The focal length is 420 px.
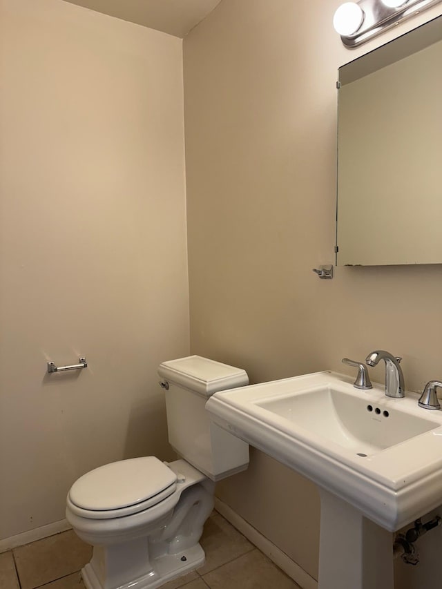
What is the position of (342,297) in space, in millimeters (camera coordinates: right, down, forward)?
(409, 9, 1403)

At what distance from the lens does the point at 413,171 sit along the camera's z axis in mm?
1168

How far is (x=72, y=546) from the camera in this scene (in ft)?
6.07

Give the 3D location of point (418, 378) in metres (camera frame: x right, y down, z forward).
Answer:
(0.56, 0.24, 1.19)

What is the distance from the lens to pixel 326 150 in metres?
1.43

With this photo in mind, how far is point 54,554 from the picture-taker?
1.81 metres

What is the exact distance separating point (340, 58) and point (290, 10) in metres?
0.35

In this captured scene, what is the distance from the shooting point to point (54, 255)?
1891 millimetres

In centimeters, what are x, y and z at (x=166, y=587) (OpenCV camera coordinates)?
(-21, 113, 160)

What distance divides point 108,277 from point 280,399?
3.82ft

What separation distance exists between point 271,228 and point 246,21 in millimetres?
890

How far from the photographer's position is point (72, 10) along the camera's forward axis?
1.89 meters

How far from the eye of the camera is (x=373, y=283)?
1.30 metres

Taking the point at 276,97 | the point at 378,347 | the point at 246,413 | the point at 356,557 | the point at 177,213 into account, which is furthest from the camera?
the point at 177,213

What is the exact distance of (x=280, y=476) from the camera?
1673 millimetres

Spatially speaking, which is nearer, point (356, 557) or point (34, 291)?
point (356, 557)

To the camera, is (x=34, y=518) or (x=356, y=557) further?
(x=34, y=518)

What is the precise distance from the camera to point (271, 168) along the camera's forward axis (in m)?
1.67

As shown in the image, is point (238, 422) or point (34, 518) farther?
point (34, 518)

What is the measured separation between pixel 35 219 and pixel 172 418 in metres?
1.08

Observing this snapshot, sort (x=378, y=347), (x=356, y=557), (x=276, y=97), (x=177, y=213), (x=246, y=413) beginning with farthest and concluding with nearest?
(x=177, y=213) → (x=276, y=97) → (x=378, y=347) → (x=246, y=413) → (x=356, y=557)

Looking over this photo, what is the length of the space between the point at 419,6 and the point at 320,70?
0.36m

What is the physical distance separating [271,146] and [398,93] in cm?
56
